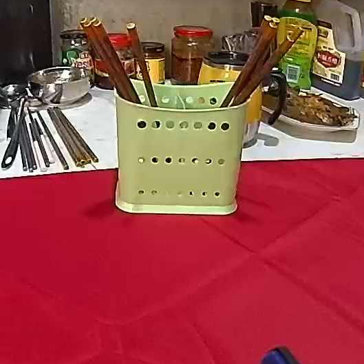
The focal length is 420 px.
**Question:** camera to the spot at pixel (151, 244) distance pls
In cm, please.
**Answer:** 42.9 centimeters

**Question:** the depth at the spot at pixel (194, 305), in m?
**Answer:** 0.360 meters

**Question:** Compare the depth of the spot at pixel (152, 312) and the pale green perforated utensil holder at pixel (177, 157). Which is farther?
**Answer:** the pale green perforated utensil holder at pixel (177, 157)

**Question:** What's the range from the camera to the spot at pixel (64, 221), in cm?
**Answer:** 45.0 centimeters

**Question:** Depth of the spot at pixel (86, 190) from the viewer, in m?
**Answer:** 0.508 meters

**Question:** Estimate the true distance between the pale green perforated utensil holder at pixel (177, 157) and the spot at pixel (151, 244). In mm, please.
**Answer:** 95 millimeters

